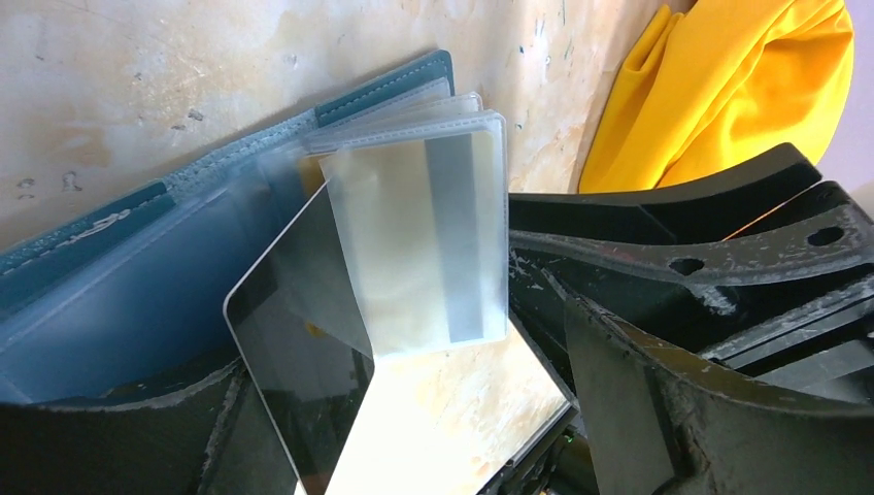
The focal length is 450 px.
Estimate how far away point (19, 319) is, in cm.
8.4
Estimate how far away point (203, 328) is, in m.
0.113
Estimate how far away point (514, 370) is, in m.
0.313
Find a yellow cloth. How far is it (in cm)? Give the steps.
Position in the image: (733, 85)
Edges: (610, 95), (846, 95)
Apparent size = 846 - 610 = 236 px
Physical size ≈ 13.8 cm
Distance = focal length × physical size / apparent size = 450 × 13.8 / 236 = 26.3 cm
